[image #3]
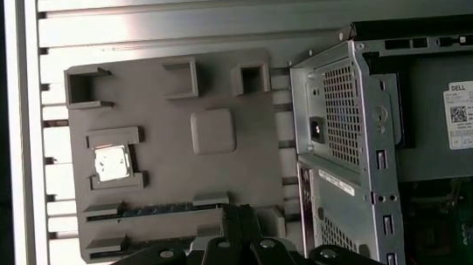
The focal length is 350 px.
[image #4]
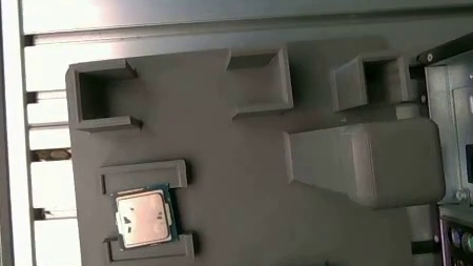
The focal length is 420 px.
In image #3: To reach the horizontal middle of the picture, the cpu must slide right.
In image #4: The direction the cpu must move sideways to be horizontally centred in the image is right.
